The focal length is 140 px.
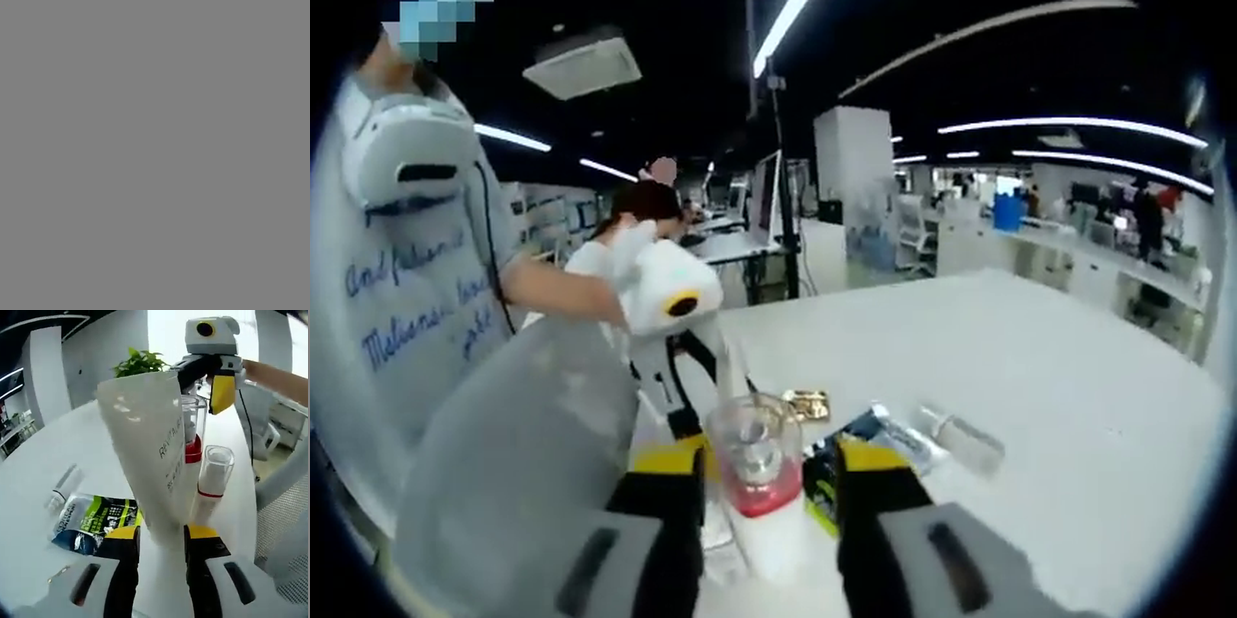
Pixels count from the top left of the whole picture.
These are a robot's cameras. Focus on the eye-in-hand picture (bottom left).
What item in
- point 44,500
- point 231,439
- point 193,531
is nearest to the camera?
point 193,531

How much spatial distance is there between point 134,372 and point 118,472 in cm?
70.9

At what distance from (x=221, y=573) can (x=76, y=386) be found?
3.442 m

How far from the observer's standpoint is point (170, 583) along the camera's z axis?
119 mm

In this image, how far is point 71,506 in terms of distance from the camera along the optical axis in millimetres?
217

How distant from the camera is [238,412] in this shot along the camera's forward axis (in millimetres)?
1042

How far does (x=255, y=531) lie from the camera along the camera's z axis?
0.151 meters

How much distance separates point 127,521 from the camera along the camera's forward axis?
0.628 feet

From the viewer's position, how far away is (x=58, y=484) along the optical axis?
0.754 ft

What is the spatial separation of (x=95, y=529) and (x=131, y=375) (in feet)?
2.777

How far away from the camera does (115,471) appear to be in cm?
28.8

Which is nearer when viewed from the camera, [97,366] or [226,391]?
[226,391]

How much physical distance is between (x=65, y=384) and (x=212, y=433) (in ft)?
9.552

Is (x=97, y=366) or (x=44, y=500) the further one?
(x=97, y=366)

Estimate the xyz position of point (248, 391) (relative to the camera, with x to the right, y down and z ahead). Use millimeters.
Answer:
(892, -700, 926)

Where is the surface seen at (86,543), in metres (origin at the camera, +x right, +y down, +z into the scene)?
(-0.103, 0.119, 0.161)

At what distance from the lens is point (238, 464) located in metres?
0.274
